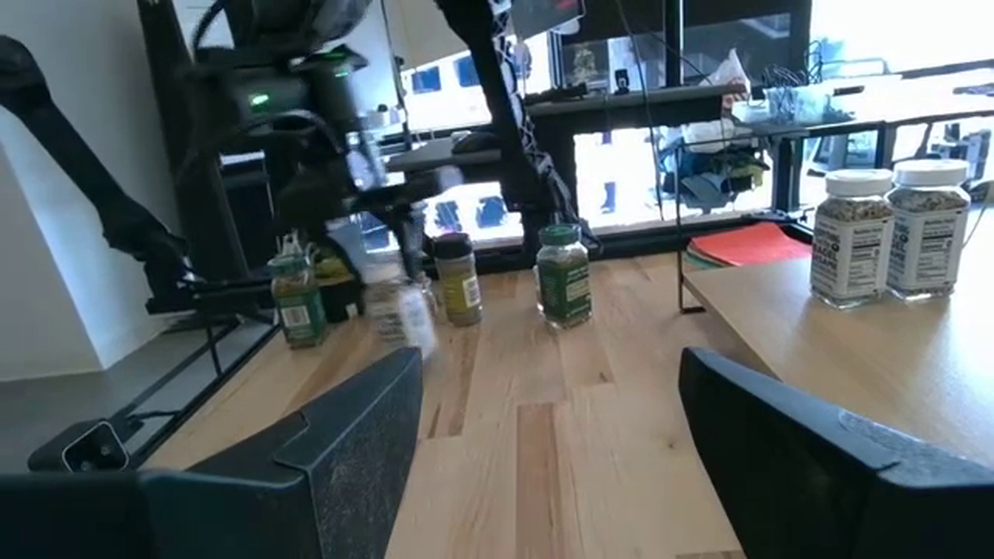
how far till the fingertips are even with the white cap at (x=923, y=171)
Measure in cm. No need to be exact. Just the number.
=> 29
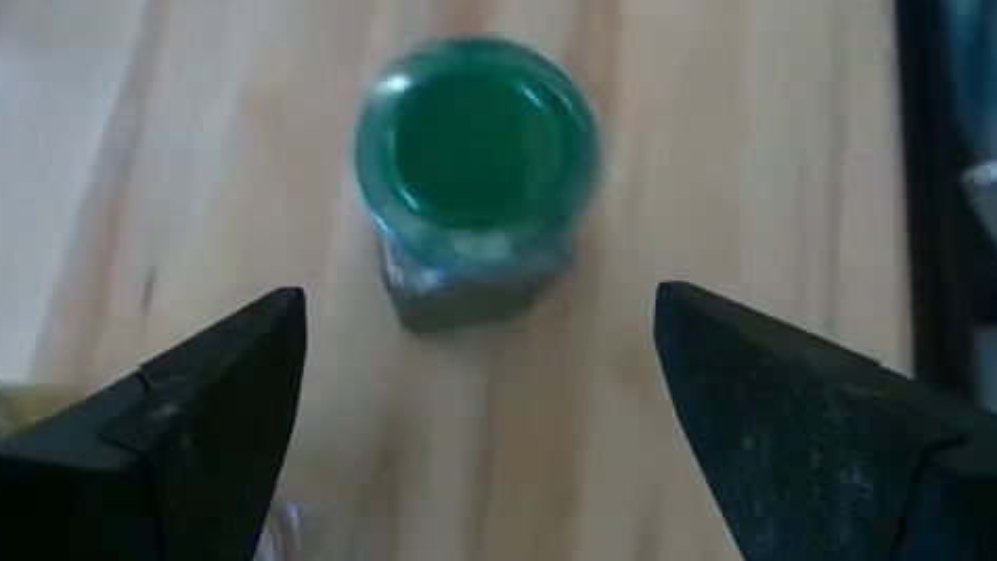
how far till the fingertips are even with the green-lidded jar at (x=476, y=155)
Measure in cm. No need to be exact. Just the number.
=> 2
